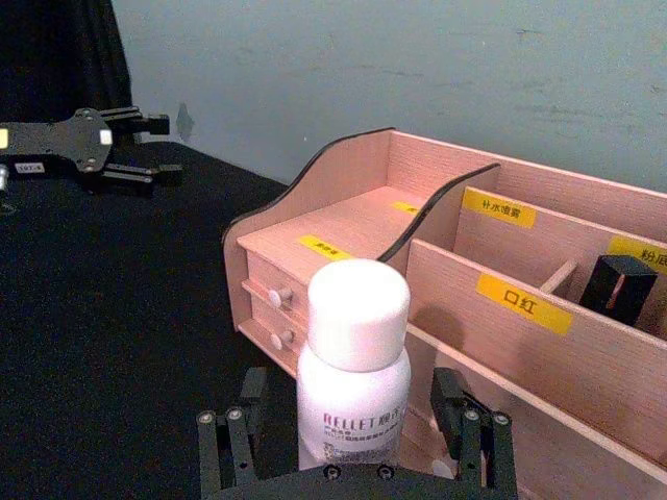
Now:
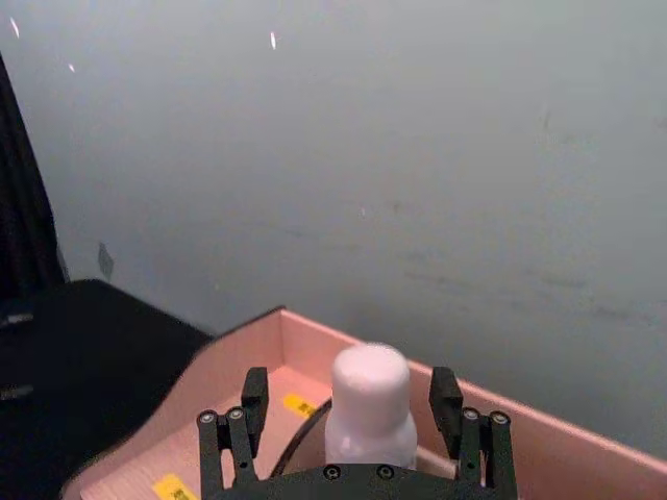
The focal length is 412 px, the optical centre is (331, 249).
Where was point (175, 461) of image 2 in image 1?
[310, 229]
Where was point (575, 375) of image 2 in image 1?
out of view
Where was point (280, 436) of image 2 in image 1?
[396, 223]
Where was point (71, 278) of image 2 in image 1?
[144, 141]
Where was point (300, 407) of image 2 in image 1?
[409, 210]
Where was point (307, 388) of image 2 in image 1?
[413, 200]
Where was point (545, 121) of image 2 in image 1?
out of view
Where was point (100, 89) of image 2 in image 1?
out of view
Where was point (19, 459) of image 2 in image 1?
[146, 252]
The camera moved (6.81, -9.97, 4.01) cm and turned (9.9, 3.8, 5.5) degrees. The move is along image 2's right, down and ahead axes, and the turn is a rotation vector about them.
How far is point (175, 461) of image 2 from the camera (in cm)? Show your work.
Match in image 1: (310, 229)
Lens distortion: small
With the camera's turn undone = (310, 229) rotated by (-9.9, -3.8, -5.5) degrees = (284, 304)
Parallax in y = 304 - 461 = -157 px
Pixels from centre = 304 - 249 = 55 px
Depth = (focal length × move down - pixels from centre × move ahead) / parallax = (412 × (-9.97) - 55 × 4.01) / (-157) = (-4107.64 - 220.55) / (-157) = -4328.19 / (-157) = 27.6 cm
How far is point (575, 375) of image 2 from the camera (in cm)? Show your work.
Match in image 1: out of view, so can't triangulate
Estimated depth ≈ 29.3 cm
